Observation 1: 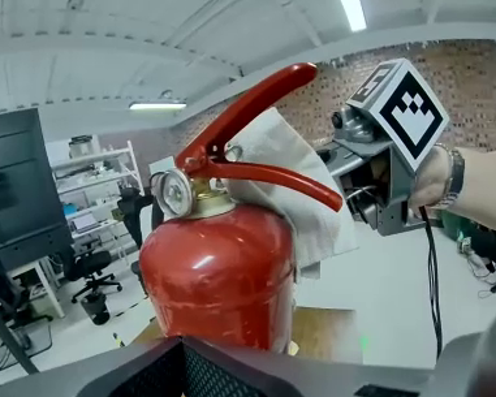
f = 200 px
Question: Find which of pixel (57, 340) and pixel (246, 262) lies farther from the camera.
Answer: pixel (57, 340)

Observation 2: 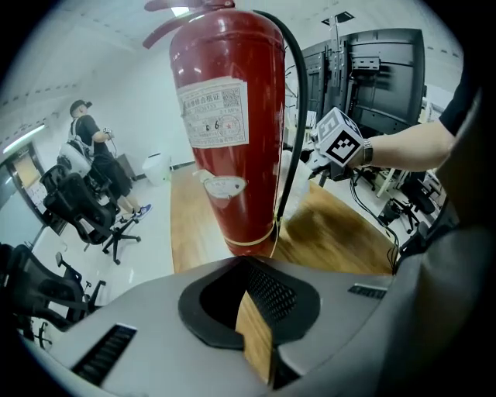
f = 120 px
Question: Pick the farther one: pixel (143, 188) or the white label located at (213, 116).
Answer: pixel (143, 188)

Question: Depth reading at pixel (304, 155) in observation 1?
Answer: 0.165 m

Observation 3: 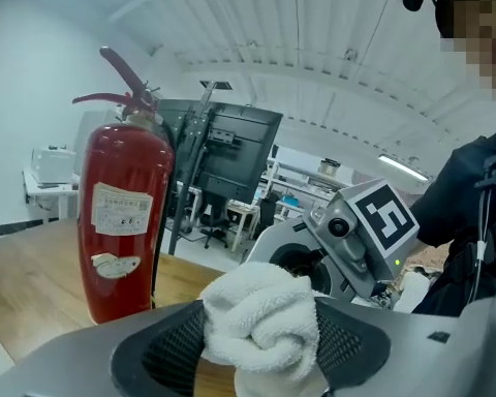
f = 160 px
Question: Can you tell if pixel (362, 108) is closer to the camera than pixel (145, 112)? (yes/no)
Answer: no

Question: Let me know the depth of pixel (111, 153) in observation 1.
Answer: 2.749 m

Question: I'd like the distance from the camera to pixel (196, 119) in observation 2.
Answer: 0.091 m

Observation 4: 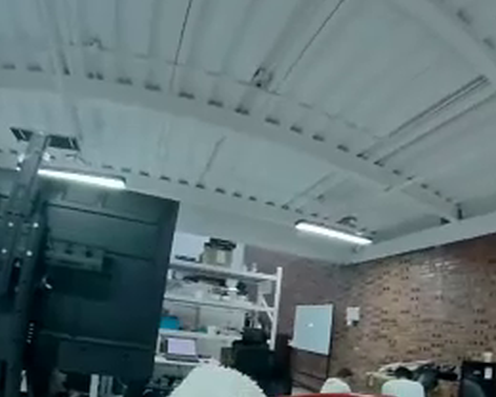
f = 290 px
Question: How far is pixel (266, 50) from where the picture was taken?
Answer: 1.892 m

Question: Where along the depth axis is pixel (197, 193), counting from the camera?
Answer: 3.725 m

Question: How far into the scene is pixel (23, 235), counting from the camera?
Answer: 0.763 m

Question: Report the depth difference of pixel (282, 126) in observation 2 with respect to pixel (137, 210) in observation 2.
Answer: -1.395 m

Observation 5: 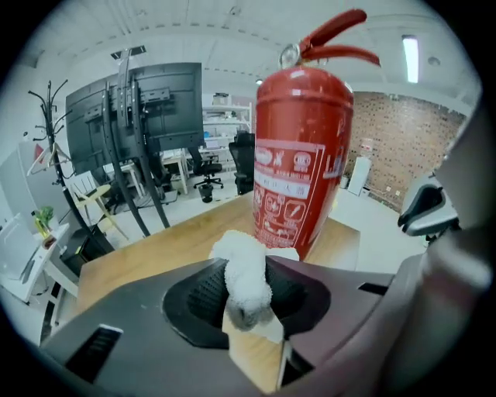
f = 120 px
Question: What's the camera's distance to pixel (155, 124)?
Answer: 0.626 m

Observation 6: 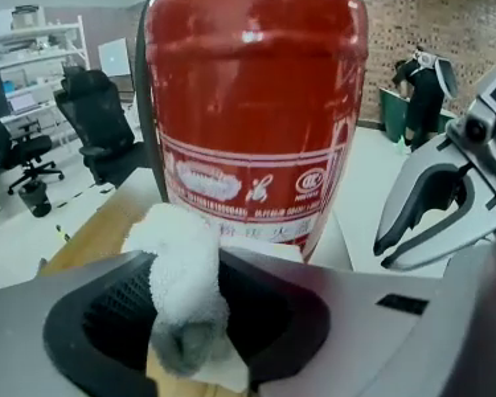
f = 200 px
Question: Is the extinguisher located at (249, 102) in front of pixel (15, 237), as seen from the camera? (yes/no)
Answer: yes

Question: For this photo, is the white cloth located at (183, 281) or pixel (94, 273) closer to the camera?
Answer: pixel (94, 273)

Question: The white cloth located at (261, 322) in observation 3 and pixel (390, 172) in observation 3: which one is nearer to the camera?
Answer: the white cloth located at (261, 322) in observation 3

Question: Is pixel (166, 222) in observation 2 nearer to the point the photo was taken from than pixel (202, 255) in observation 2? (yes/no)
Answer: no

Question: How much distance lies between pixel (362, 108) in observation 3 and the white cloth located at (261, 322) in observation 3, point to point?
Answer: 3.032 m

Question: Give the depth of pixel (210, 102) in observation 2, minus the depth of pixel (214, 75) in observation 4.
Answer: -2.032 m

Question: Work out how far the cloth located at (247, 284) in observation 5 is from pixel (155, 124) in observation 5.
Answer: 0.998 m

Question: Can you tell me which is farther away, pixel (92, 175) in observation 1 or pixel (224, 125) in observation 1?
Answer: pixel (92, 175) in observation 1

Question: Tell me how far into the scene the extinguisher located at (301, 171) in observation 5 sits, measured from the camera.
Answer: 0.106 m

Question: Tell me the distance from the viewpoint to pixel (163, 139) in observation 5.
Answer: 0.691 m

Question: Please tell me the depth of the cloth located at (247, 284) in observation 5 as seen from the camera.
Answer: 0.071 m

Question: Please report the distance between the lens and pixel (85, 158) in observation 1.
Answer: 2.364 m

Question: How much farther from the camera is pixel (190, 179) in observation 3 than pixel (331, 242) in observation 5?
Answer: 0.700 m

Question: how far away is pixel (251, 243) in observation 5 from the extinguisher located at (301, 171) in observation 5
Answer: 0.081 m

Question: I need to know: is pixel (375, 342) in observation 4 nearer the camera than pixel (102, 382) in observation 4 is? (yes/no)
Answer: no

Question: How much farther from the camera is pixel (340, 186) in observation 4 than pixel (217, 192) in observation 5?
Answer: 1.054 m

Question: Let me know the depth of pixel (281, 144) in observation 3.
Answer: 3.649 m

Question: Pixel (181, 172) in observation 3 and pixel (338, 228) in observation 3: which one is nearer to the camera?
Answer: pixel (338, 228) in observation 3

